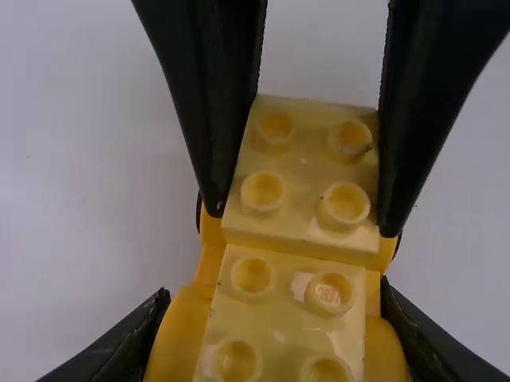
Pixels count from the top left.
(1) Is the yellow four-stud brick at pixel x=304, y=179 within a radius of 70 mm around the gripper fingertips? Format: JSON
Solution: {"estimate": true}
